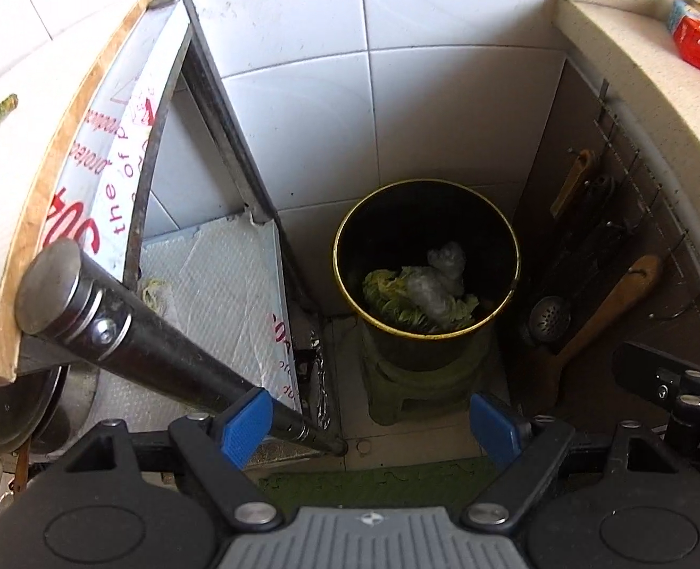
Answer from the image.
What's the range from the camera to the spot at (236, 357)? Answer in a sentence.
The z-distance from the camera to the spot at (236, 357) is 17.9 inches.

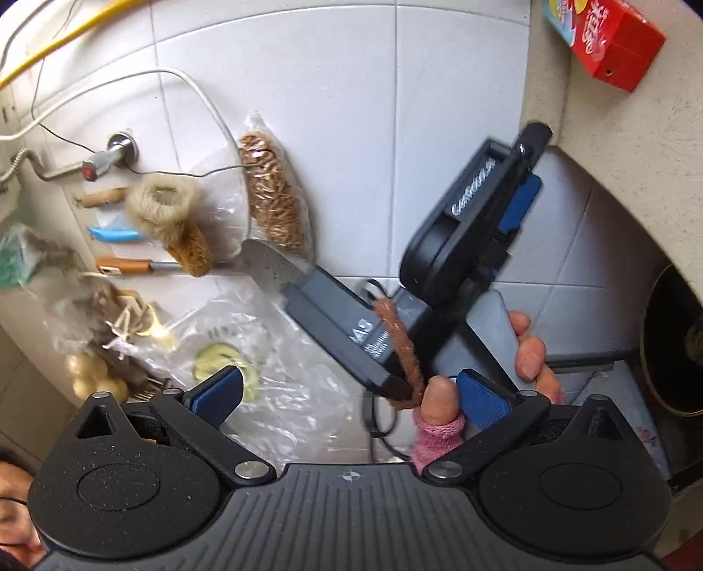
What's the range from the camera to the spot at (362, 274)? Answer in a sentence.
The z-distance from the camera to the spot at (362, 274) is 17.0 inches.

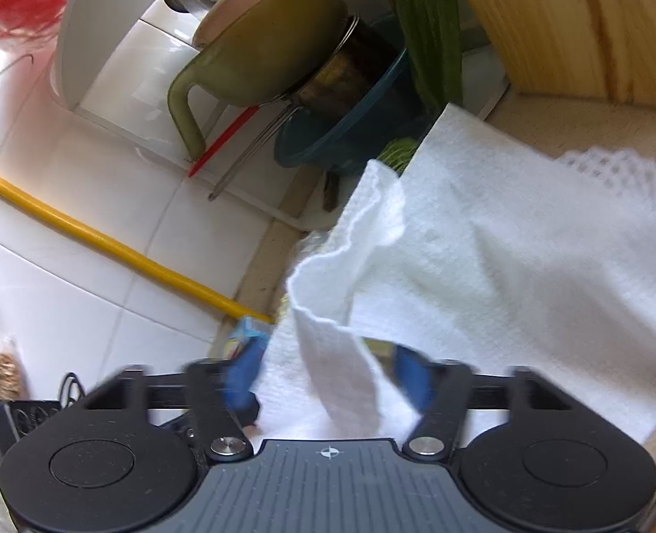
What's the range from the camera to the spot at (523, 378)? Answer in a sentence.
The z-distance from the camera to the spot at (523, 378) is 3.0 inches.

